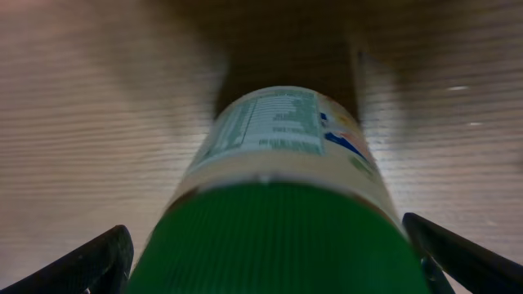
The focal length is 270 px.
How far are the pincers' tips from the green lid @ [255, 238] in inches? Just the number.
2.1
